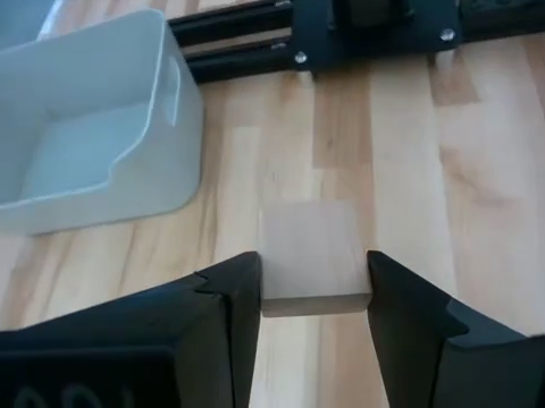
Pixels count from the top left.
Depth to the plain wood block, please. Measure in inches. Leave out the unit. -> 3.9
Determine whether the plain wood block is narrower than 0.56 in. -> No.
